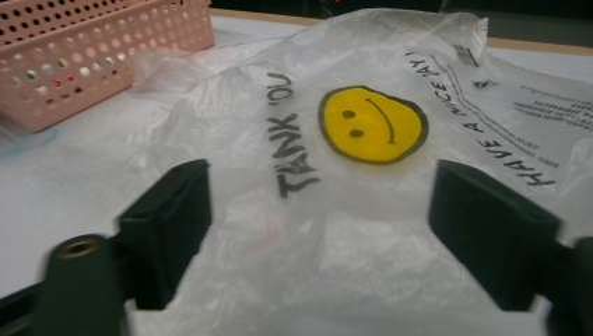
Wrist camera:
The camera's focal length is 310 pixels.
What's the z-distance of the bag at 336,210 from the camera, in meters? Just the number.
=> 0.203
what depth is the spot at 14,240 at
(Unit: meters) Just the number.
=> 0.207
Who's farther from the camera here, the spot at 334,119 or the spot at 445,315?
=> spot at 334,119
Please tell me whether the spot at 585,119 or the spot at 304,283 is farther from the camera.
=> spot at 585,119
In terms of depth, which comes first from the camera: the spot at 224,167 or the spot at 458,303?
=> spot at 458,303
What distance is there between the spot at 585,119 and the bag at 336,210, in meters? Just the number.
=> 0.197
Determine the distance from the spot at 14,240 to the spot at 445,315. (Unit: meters) Just the number.
=> 0.274
The spot at 224,167 to the spot at 304,283, how far, in meters? Just the number.
=> 0.118
